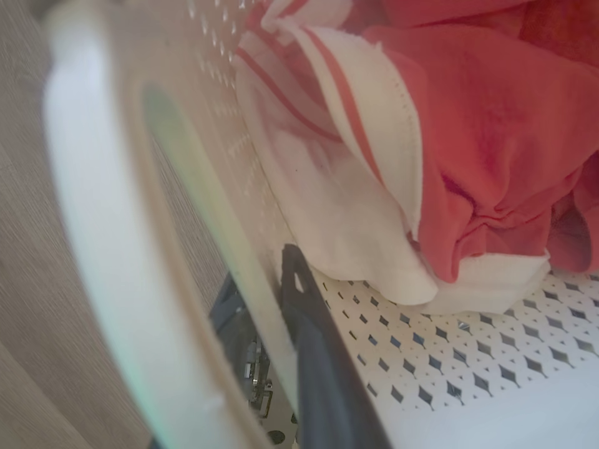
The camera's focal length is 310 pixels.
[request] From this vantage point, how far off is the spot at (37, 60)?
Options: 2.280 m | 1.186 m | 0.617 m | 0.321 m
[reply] 0.321 m
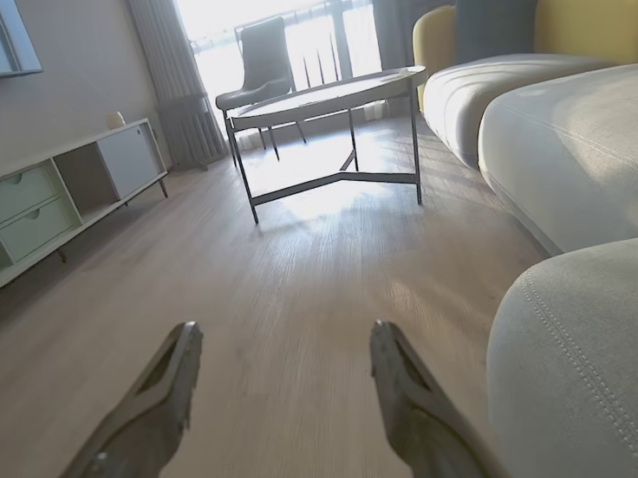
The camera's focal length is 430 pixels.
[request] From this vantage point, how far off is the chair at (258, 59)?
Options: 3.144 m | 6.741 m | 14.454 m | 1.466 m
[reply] 3.144 m
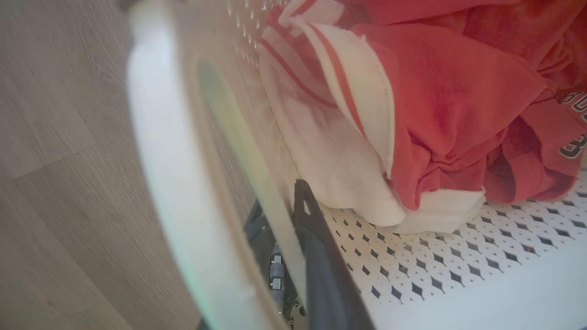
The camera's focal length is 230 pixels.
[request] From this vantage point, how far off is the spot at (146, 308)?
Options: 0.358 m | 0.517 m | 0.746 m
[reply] 0.517 m
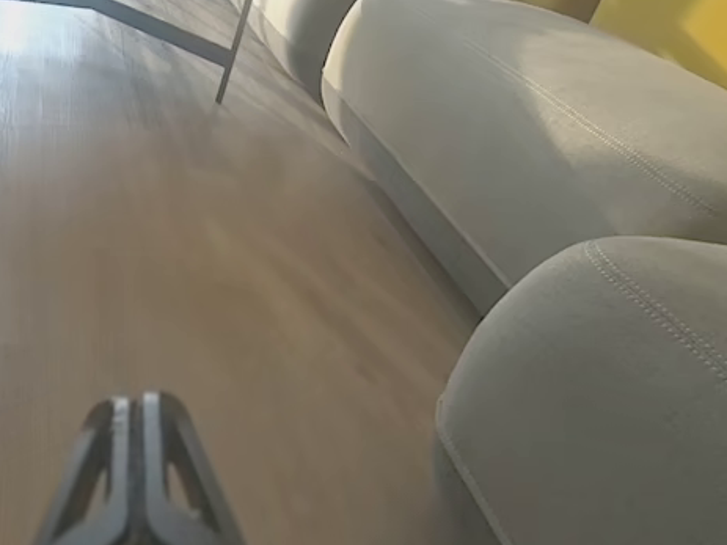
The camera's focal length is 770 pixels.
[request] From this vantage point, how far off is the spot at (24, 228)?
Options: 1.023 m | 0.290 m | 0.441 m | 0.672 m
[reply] 1.023 m
